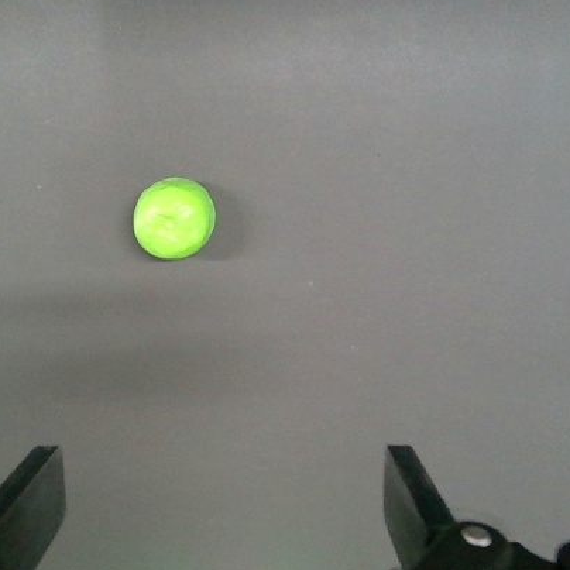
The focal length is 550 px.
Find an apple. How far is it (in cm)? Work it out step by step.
Position in the image: (174, 220)
Endpoints: (133, 219), (216, 219)
Apparent size = 216 - 133 = 83 px
Real size ~ 7.7 cm
Depth = focal length * real size / apparent size = 550 * 7.7 / 83 = 51.0 cm
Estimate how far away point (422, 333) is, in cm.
58.9
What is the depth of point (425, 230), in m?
0.561
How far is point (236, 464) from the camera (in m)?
0.627
